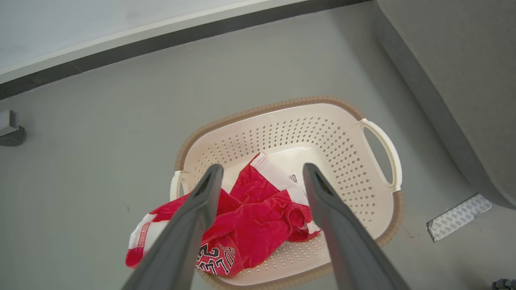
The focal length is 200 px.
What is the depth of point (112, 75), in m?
0.49
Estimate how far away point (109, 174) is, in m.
0.42
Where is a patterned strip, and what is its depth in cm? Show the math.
Position in the image: (459, 217)
Opposite edges: (454, 207), (464, 225)
Span in the image = sqrt((464 - 454)^2 + (225 - 207)^2) = 21 px
Physical span: about 4.4 cm
Depth = focal length * physical span / span in the image = 200 * 4.4 / 21 = 41.9 cm
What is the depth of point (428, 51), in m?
0.36
